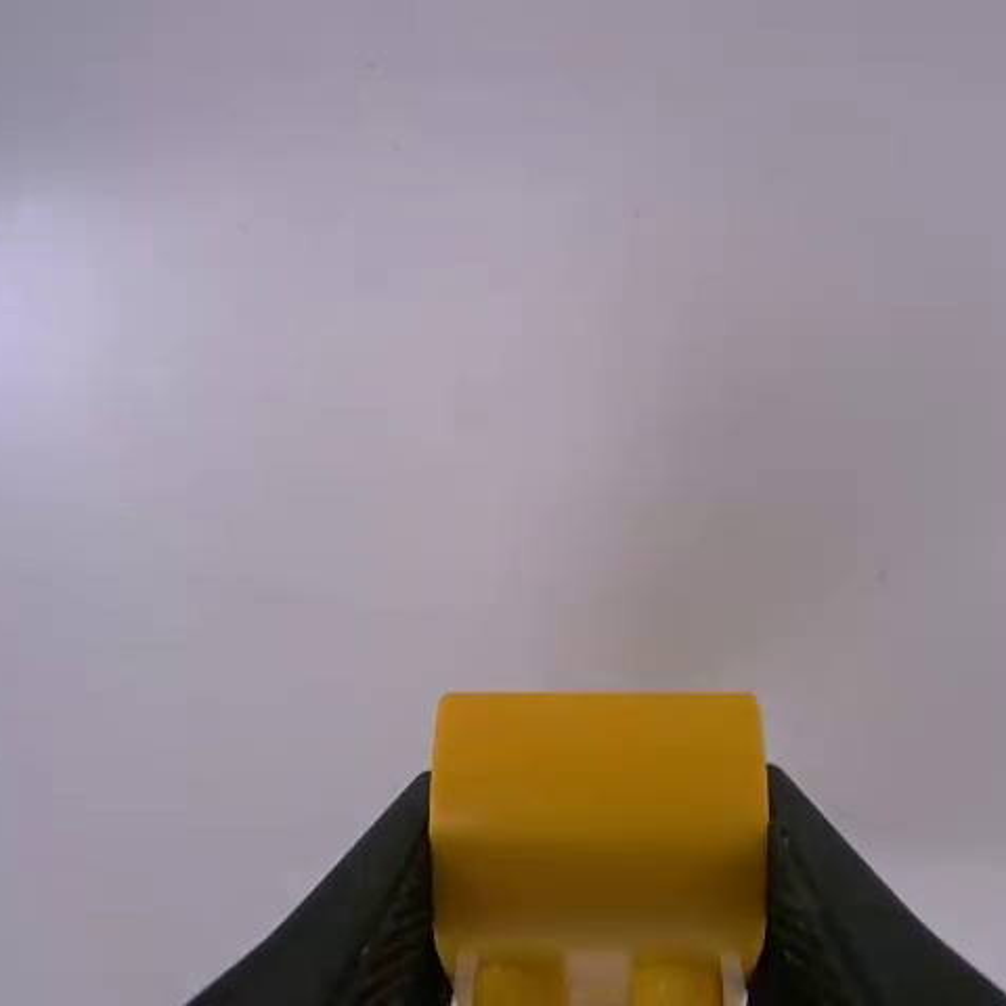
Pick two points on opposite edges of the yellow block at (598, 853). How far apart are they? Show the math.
Real size ≈ 2.5 cm
Opposite edges: (598, 694), (598, 950)
Apparent size = 950 - 694 = 256 px
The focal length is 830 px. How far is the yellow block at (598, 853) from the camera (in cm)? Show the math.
Depth = focal length * real size / apparent size = 830 * 2.5 / 256 = 8.1 cm
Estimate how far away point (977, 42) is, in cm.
13.6
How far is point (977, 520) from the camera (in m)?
0.149
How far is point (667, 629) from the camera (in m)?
0.160
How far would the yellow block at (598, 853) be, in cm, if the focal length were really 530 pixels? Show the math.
Depth = focal length * real size / apparent size = 530 * 2.5 / 256 = 5.2 cm
